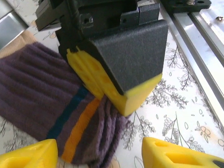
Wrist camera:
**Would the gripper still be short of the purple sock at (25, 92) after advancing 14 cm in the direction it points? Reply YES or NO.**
NO

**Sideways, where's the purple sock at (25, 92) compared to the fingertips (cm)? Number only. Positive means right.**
-7.2

